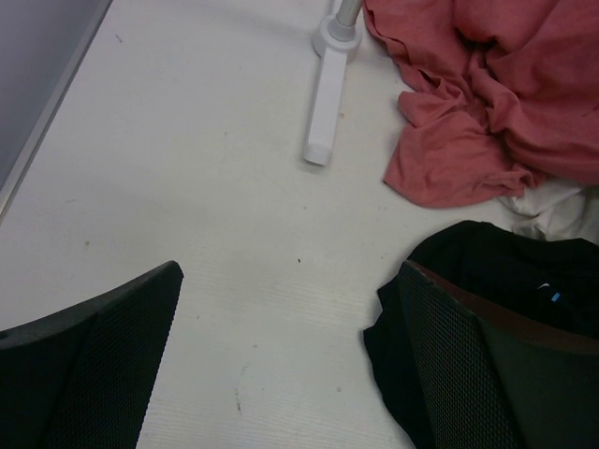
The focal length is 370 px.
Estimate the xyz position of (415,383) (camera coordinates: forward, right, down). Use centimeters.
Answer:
(34.2, 10.3, 14.7)

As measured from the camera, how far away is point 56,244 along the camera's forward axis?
0.35 meters

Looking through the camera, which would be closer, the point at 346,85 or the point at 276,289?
the point at 276,289

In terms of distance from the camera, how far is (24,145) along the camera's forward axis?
0.38 meters

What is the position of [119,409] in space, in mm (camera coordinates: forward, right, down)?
(101, -52, 51)

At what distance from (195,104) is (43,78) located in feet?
0.54

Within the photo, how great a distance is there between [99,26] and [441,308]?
50.7 centimetres

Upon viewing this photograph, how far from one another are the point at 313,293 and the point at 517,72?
1.218 ft

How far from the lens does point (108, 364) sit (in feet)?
0.31

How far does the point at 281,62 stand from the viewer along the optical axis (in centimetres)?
45.8

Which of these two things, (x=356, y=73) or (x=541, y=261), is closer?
(x=541, y=261)

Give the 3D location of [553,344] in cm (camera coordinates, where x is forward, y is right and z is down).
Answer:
(6.6, 4.5, 2.2)

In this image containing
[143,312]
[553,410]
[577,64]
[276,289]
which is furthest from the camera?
[577,64]

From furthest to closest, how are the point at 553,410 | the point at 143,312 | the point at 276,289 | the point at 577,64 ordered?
the point at 577,64
the point at 276,289
the point at 143,312
the point at 553,410

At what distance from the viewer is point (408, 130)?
42.3 cm

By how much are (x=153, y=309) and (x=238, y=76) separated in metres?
0.39

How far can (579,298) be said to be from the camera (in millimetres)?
371

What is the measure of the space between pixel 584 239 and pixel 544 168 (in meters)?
0.10

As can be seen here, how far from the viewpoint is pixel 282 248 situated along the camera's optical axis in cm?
38.8

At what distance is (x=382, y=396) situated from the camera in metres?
0.35

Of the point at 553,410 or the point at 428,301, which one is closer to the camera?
the point at 553,410

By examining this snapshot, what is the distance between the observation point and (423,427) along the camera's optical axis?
33.8cm

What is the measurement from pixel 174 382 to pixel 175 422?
34 mm
